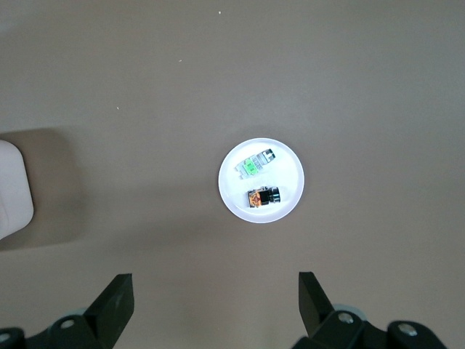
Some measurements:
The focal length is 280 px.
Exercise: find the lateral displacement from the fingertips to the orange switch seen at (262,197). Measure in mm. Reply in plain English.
The side-to-side move that centers the gripper on the orange switch seen at (262,197) is 75 millimeters to the right.

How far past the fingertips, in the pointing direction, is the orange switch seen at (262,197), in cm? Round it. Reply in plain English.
Ignoring sideways offset, the orange switch seen at (262,197) is ahead of the fingertips along the gripper's pointing direction by 43 centimeters.

